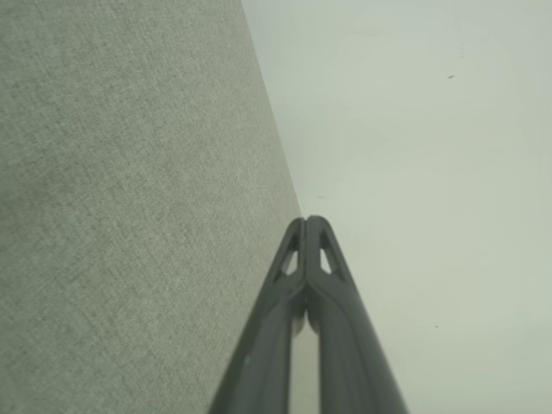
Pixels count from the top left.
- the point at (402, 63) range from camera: 45 centimeters
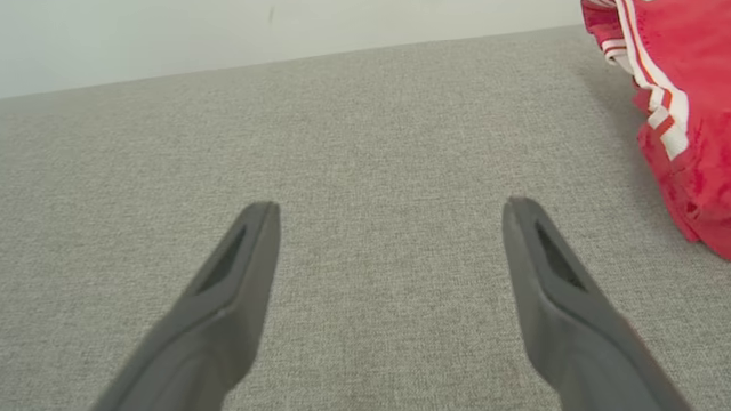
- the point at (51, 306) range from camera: 26 centimeters
